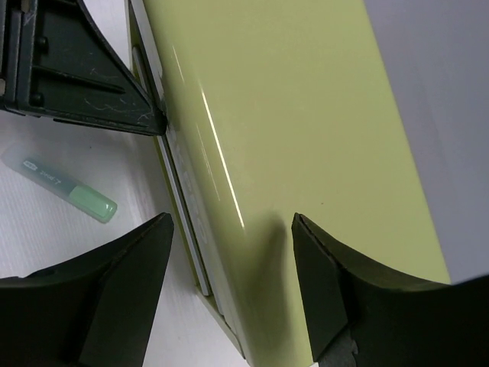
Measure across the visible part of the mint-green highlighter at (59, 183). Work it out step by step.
True size: about 12.3 cm
Edges: (6, 152), (113, 215)
Apparent size = sqrt((113 - 6)^2 + (215 - 152)^2) = 124 px
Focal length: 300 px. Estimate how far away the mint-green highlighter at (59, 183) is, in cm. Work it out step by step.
Depth = focal length * true size / apparent size = 300 * 12.3 / 124 = 29.8 cm
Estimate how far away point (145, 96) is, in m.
0.192
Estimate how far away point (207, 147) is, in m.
0.159
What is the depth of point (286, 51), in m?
0.177
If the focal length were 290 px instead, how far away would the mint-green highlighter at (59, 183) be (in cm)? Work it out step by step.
Depth = focal length * true size / apparent size = 290 * 12.3 / 124 = 28.8 cm
